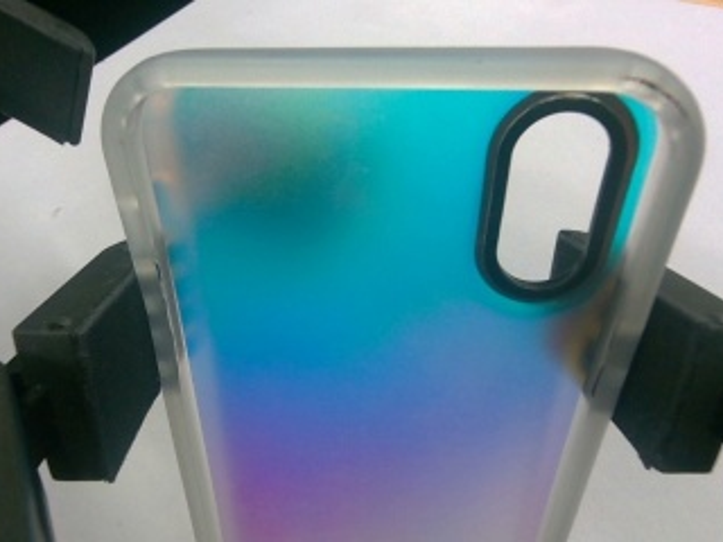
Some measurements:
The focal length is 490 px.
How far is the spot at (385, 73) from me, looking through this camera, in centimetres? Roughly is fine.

6 cm

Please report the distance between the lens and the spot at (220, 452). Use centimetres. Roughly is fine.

9 cm

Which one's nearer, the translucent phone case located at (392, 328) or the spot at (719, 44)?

the translucent phone case located at (392, 328)

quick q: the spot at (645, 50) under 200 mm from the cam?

no

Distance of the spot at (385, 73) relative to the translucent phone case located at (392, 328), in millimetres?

39 mm

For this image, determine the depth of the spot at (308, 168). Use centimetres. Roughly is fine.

7 cm

